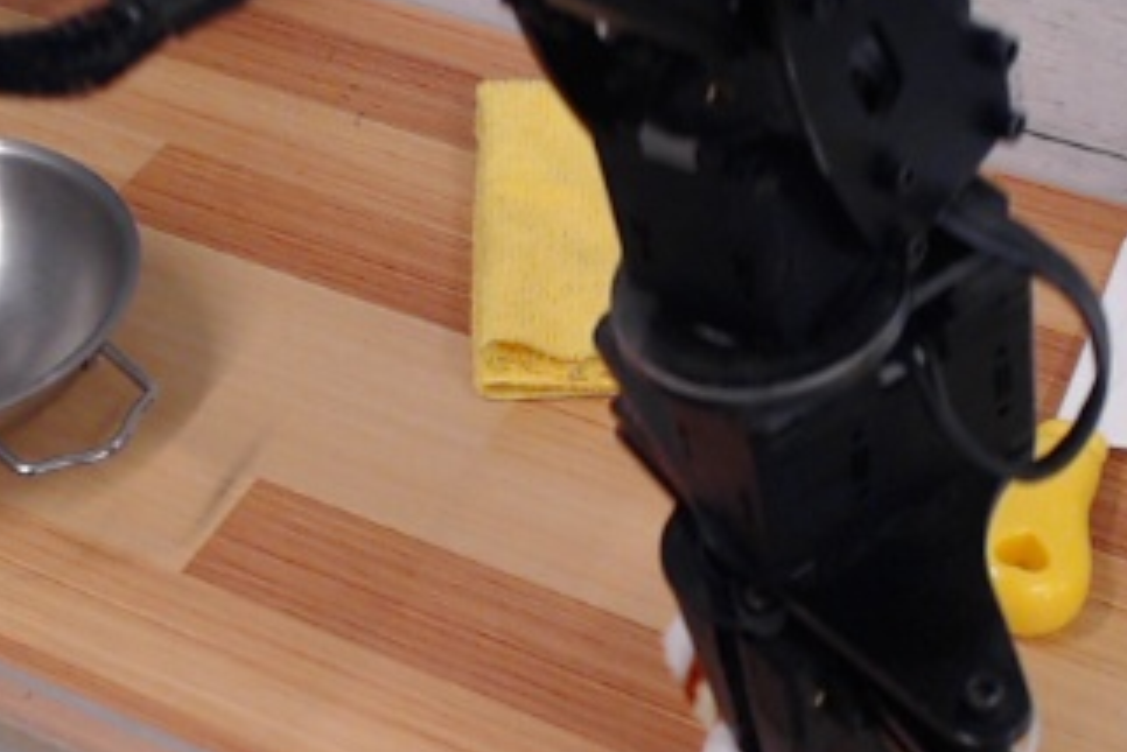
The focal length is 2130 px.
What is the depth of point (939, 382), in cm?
29.0
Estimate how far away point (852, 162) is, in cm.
24.2
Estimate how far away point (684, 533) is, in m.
0.331
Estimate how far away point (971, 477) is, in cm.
30.8
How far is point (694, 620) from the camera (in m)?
0.343
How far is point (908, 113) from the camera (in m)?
0.249
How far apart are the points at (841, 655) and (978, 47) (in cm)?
9.5
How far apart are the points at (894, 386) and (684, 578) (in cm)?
6.3
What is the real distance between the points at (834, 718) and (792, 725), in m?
0.007
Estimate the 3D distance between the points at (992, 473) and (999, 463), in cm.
0.2
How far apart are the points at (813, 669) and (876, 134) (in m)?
0.095
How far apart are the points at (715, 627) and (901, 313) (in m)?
0.080
